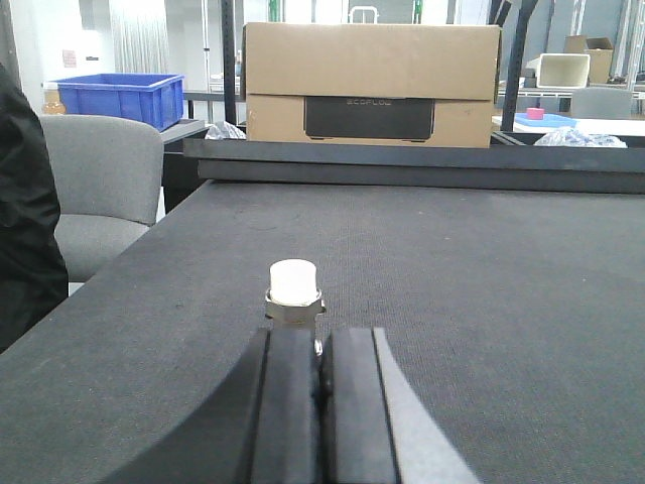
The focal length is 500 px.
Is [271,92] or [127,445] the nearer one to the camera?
[127,445]

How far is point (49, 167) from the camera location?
707 millimetres

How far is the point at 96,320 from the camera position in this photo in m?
0.45

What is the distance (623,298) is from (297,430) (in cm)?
53.0

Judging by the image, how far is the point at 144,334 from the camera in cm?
42.9

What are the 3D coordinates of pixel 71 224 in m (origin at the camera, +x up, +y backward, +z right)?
(-0.012, -1.163, -0.561)

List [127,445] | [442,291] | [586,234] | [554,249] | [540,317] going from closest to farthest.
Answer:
1. [127,445]
2. [540,317]
3. [442,291]
4. [554,249]
5. [586,234]

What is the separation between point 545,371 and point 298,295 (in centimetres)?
20.6

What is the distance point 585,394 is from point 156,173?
95.7 centimetres

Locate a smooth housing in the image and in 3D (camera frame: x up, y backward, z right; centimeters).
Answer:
(423, 435), at (-3.3, -7.5, 1.7)

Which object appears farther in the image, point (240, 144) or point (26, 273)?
point (240, 144)

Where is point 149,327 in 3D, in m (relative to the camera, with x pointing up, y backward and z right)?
(-0.095, -0.440, -0.143)

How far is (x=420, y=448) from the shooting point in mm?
72

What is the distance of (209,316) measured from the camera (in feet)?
1.50

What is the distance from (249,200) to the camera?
830mm

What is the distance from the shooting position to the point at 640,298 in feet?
1.64

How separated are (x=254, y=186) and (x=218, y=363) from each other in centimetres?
55.6

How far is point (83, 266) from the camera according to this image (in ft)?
3.75
